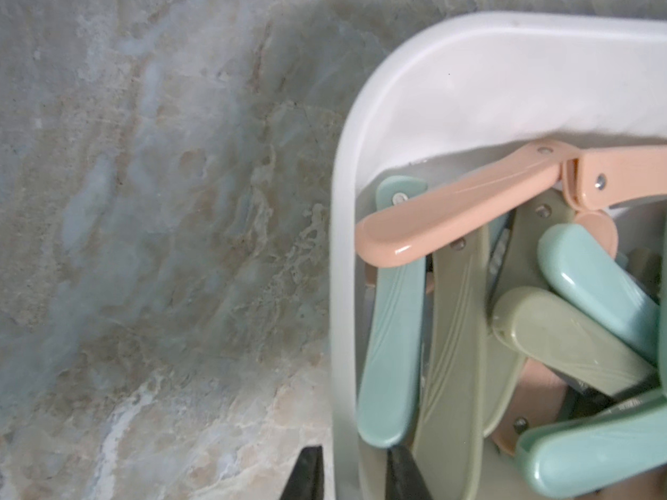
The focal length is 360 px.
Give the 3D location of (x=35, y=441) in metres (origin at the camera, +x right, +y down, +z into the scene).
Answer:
(-0.114, 0.069, 0.141)

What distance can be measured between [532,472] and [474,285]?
2.72 inches

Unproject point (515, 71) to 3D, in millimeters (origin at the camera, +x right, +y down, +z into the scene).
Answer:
(65, -59, 126)

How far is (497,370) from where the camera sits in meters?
0.14

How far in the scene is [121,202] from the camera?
153 millimetres

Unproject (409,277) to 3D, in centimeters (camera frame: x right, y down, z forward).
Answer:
(3.0, 1.0, 14.0)

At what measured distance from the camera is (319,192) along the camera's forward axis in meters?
0.16

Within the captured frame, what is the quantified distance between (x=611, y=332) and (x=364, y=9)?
172mm

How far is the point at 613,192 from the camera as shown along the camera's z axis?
13.5 centimetres

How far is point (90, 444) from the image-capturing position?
0.467 feet

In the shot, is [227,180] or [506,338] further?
[227,180]

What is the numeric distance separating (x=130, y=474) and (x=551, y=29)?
211 millimetres

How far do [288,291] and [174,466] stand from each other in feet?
0.26

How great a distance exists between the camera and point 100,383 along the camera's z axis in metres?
0.14

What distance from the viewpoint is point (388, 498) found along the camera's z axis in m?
0.08

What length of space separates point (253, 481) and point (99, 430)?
63 millimetres

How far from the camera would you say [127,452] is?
0.468 feet

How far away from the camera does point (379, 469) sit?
115mm

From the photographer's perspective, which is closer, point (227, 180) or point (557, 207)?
point (557, 207)

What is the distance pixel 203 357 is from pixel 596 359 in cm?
15.9
